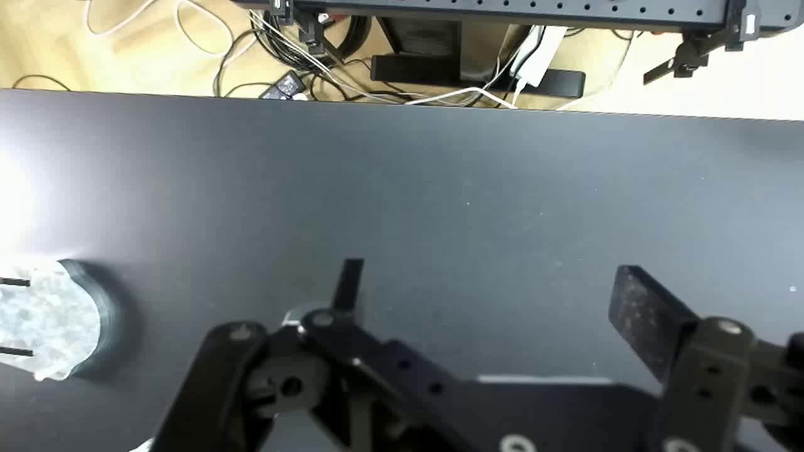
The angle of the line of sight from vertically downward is 9°.
